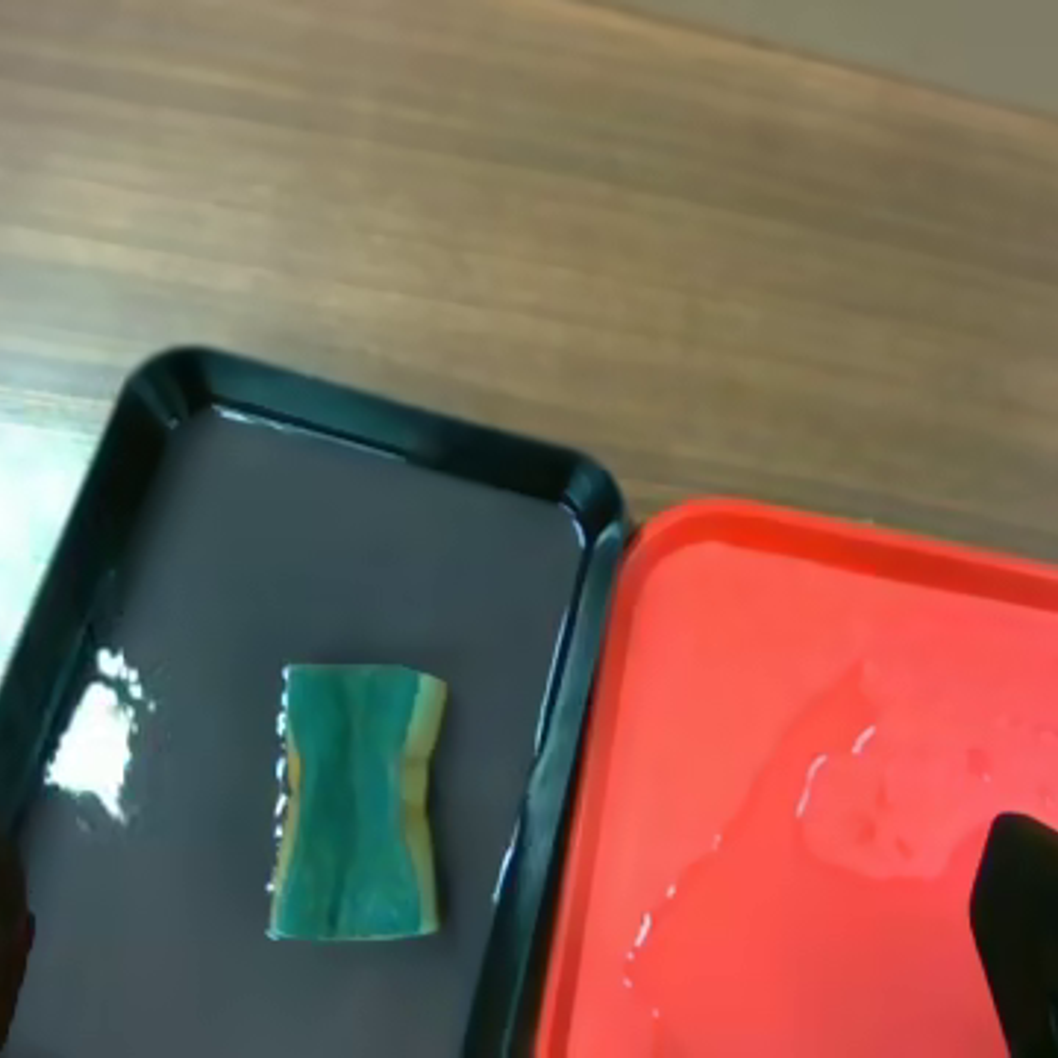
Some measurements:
### In a list sorted by increasing x-coordinate, would an object exactly at the image centre come after or before the black-rimmed dark tray located at column 148, row 677?
After

### If the sponge is the target, which direction of camera turn would correct the aim, right or left?
Left

